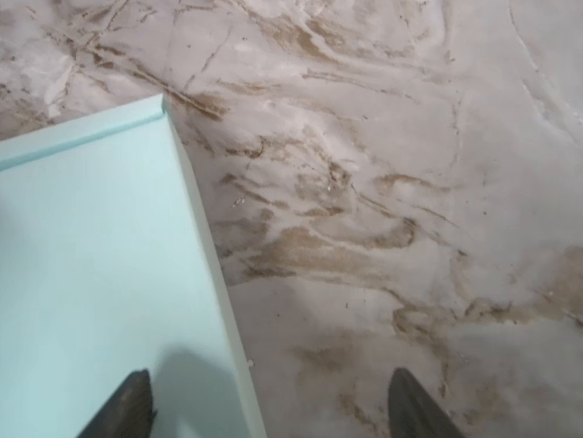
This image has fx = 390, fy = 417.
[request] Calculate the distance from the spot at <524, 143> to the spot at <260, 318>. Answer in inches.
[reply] Around 5.5 inches, point to point.
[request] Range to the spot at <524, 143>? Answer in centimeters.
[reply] The depth is 18.3 centimeters.
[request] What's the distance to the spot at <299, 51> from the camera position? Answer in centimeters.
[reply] Maybe 19.3 centimeters.
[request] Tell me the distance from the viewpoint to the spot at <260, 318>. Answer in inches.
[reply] Somewhere near 6.0 inches.
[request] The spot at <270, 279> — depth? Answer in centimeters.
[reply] It's roughly 15.8 centimeters from the lens.
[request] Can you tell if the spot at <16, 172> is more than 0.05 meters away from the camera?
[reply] Yes
